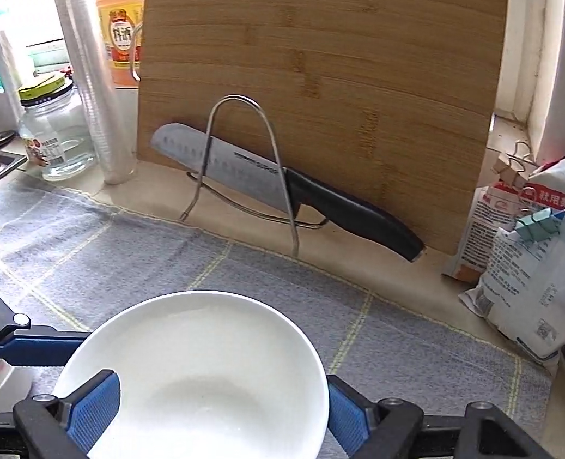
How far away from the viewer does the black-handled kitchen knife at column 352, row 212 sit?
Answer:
12.8 inches.
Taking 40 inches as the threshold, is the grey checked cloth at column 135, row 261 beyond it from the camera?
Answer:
No.
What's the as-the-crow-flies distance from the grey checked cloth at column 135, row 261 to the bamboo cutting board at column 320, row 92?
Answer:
9.5 inches.
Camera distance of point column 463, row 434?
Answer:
2.9 inches.
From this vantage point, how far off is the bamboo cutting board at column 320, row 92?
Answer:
13.1 inches.
